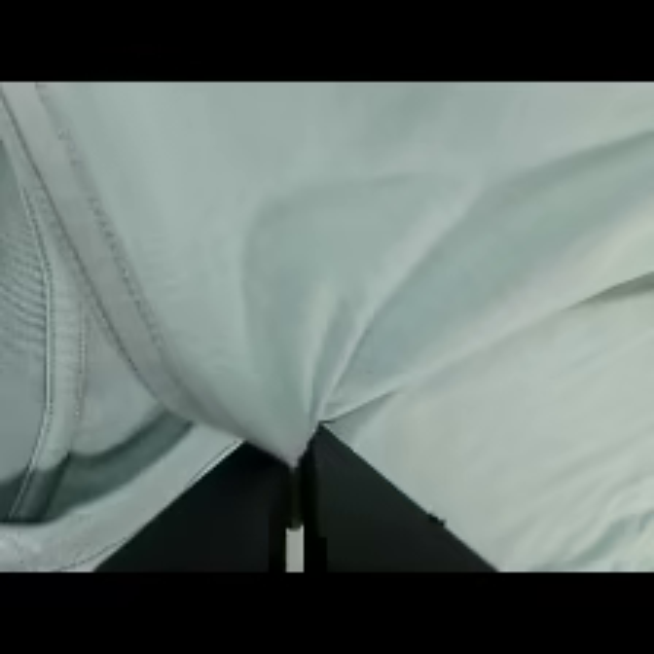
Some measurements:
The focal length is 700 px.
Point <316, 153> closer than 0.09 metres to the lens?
no

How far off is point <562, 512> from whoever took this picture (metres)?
I'd say 0.375 metres.

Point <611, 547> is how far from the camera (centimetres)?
Somewhere near 41.7 centimetres.

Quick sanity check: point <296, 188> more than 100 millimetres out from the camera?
yes

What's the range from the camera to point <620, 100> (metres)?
Close to 0.274 metres.

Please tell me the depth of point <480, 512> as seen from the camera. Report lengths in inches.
Maybe 13.4 inches.

